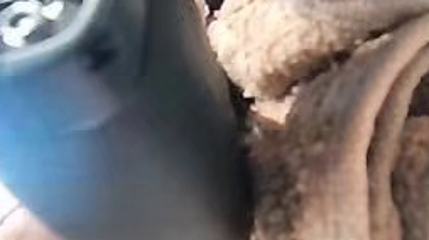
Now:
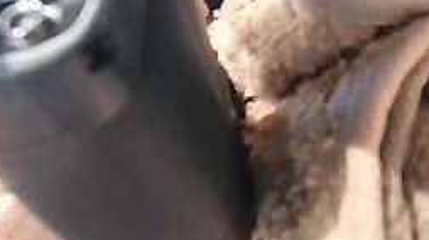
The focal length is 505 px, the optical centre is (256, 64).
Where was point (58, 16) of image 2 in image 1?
moved
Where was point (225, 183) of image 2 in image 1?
on the gripper
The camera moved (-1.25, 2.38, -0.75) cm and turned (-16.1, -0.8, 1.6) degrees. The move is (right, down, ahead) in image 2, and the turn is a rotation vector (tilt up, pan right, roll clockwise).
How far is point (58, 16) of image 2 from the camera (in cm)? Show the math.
In image 1: it moved, so can't triangulate
Depth: about 4.9 cm
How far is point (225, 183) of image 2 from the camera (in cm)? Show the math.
In image 1: it moves with the camera, so can't triangulate
Depth: about 6.9 cm
